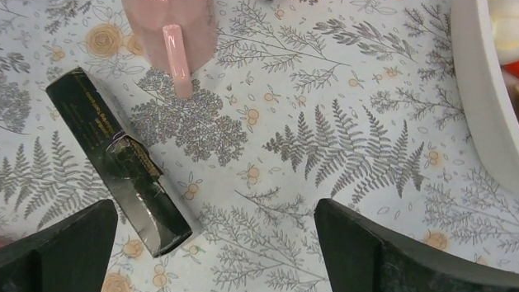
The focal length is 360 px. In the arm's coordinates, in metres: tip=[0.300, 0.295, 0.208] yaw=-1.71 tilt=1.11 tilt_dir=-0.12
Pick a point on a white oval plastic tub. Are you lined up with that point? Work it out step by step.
White oval plastic tub: at (511, 167)
Going straight down, the gripper lands at: (226, 230)
Offset right in the picture ~ 0.234 m
Offset up in the picture ~ 0.046 m
Picture right, in the arm's axes = (cos(yaw), sin(yaw)) = (cos(-1.71), sin(-1.71)) = (-0.139, -0.990)
Picture up, in the arm's axes = (-sin(yaw), cos(yaw)) = (0.990, -0.139)
Move = offset right * picture right + offset up * picture up = 0.234 * (-0.139, -0.990) + 0.046 * (0.990, -0.139) = (0.013, -0.238) m
Target = tip + move = (0.300, 0.295) + (0.013, -0.238) = (0.313, 0.057) m
Length of the move = sqrt(0.013**2 + (-0.238)**2) = 0.238 m
Lined up (within 0.02 m)? 0.238 >= 0.02, so no
